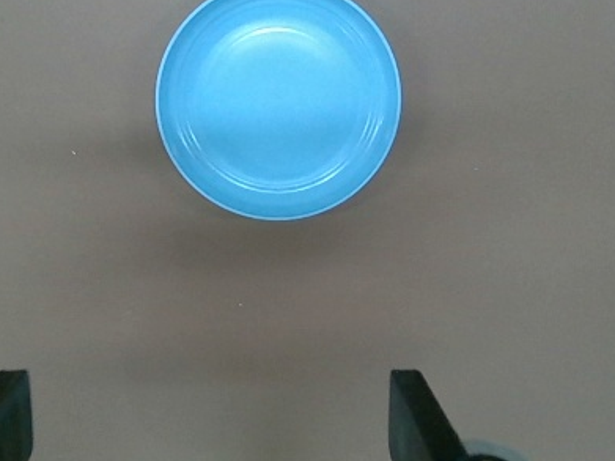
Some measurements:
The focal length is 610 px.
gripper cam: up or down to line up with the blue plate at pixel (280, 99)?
up
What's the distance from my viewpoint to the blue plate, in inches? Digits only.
19.9
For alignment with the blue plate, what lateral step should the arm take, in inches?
right by 1.4
